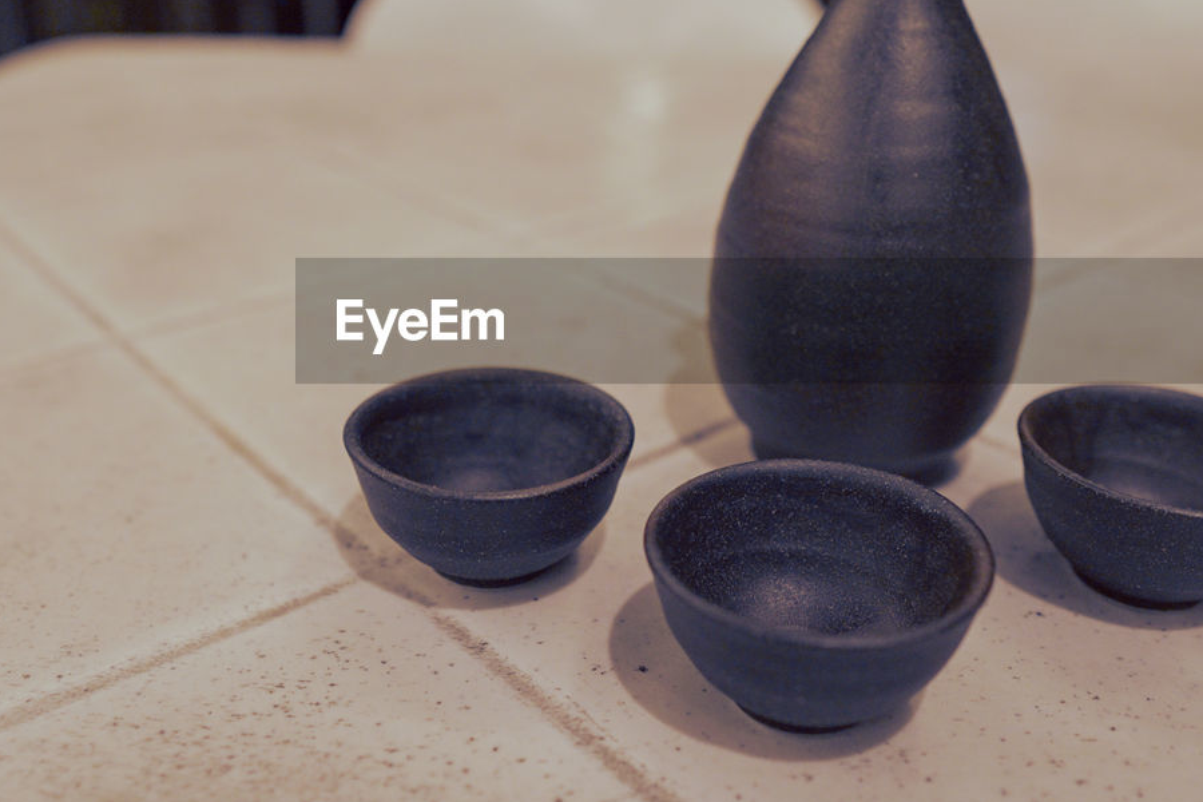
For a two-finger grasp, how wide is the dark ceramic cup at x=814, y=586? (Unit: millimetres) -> It's about 67 mm across.
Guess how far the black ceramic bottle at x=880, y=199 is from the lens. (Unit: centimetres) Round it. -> Looks like 32 cm.
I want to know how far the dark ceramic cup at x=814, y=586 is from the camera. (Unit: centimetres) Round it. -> 30 cm from the camera.
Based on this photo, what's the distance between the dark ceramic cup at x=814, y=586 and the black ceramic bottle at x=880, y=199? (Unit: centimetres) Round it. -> 9 cm
